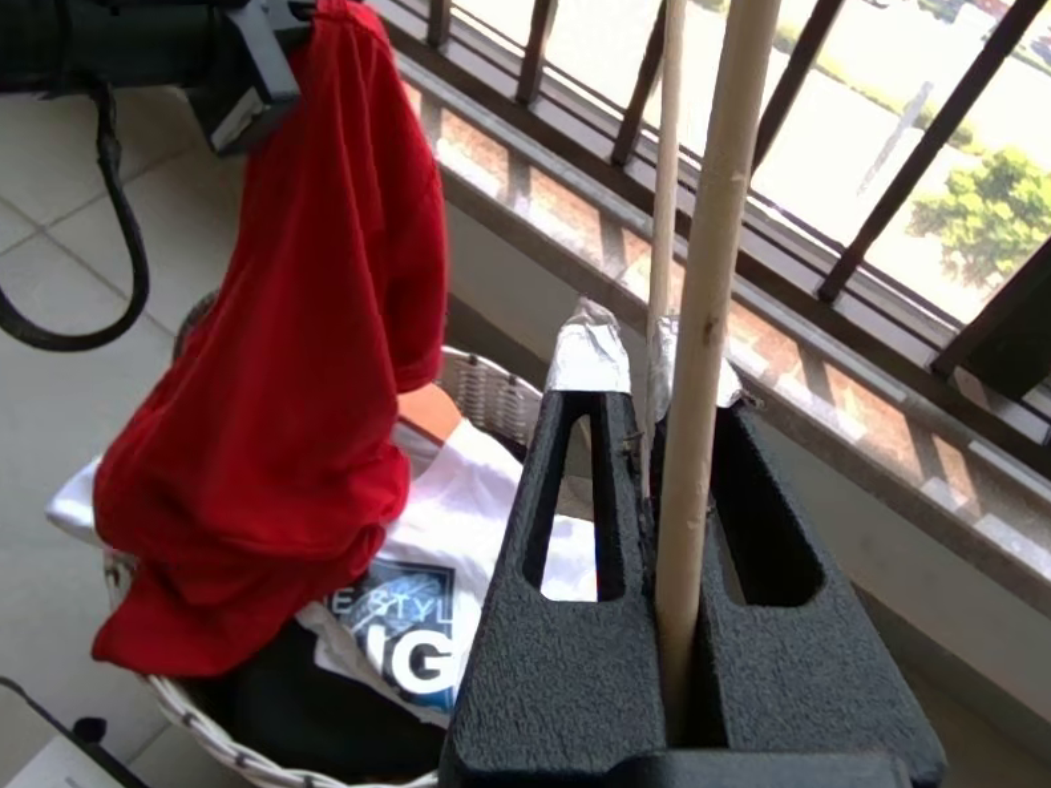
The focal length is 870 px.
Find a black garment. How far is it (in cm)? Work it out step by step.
Pixel: (296, 711)
Opposite edges: (243, 664), (402, 780)
Apparent span = sqrt((402 - 243)^2 + (780 - 664)^2) = 197 px
Real span: about 13.0 cm
Distance = focal length * real span / apparent span = 870 * 13.0 / 197 = 57.4 cm
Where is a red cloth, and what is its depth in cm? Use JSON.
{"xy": [249, 492], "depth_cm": 53.7}
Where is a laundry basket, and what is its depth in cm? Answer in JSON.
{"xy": [497, 399], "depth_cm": 73.4}
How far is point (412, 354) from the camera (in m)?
0.585
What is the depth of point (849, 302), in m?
0.853
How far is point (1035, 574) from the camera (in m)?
0.782
